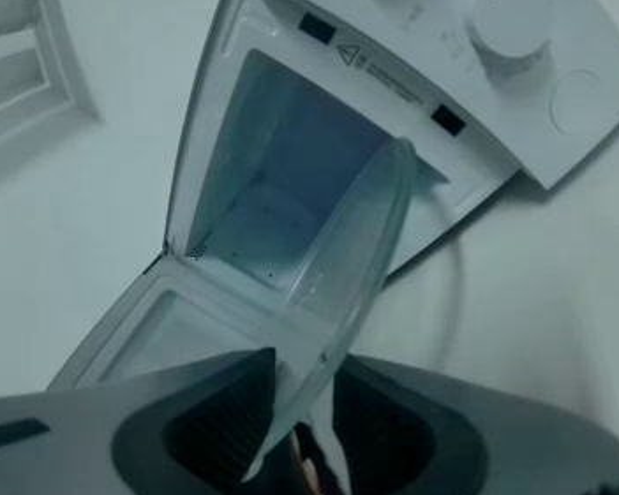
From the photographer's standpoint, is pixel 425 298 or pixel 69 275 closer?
pixel 425 298

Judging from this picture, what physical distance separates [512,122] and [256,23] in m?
0.164

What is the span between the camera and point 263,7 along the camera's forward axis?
0.414 ft

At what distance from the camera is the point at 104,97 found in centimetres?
58.2

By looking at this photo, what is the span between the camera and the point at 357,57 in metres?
0.137

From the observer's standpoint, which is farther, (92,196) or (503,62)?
(92,196)

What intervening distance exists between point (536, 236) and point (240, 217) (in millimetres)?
393

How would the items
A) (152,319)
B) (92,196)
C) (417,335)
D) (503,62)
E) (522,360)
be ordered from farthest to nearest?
1. (92,196)
2. (152,319)
3. (417,335)
4. (522,360)
5. (503,62)

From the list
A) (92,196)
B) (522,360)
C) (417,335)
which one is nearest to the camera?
(522,360)

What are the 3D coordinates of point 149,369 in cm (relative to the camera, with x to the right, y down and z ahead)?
(-17.7, 13.8, 25.8)

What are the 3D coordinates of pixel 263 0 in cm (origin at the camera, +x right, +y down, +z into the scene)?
(-2.8, -15.1, 12.3)

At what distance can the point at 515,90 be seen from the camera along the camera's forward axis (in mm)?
100

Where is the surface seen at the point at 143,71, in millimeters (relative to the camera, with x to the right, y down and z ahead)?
(-403, -419, 495)

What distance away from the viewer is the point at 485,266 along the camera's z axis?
17.7cm

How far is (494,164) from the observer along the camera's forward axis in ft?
0.519

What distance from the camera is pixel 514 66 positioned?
3.62 inches

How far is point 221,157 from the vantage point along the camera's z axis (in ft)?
0.761

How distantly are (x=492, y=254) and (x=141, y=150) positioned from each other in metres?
0.859

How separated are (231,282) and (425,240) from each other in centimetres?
25.5

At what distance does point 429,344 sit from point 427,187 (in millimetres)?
121

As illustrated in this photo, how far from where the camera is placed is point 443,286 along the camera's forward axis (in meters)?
0.212

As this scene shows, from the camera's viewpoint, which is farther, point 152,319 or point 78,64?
point 78,64

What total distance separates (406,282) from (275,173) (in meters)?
0.341
